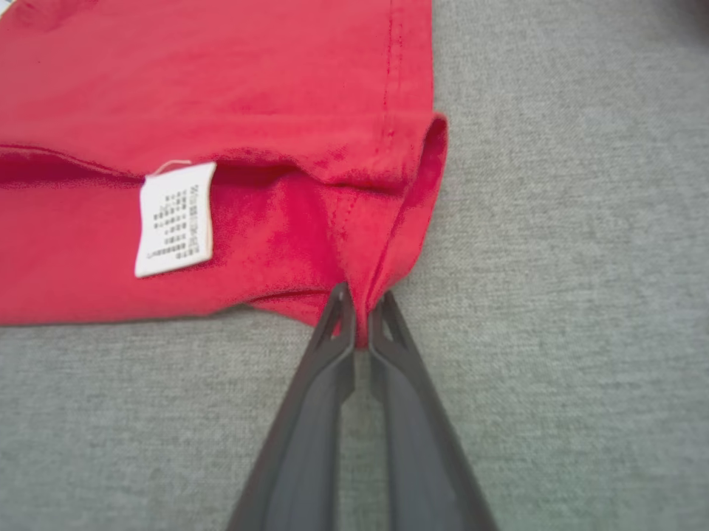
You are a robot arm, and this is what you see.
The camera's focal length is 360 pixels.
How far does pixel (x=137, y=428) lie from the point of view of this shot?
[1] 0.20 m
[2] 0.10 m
[2]
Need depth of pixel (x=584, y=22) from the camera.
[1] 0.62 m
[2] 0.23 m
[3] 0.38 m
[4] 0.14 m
[4]
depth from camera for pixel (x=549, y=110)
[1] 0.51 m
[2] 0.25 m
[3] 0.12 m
[3]
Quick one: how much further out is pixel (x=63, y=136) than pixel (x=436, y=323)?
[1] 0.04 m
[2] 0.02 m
[2]
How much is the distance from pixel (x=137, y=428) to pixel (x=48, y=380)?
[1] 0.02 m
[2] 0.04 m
[2]
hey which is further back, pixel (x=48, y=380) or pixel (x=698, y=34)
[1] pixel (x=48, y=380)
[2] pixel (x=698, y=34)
[2]
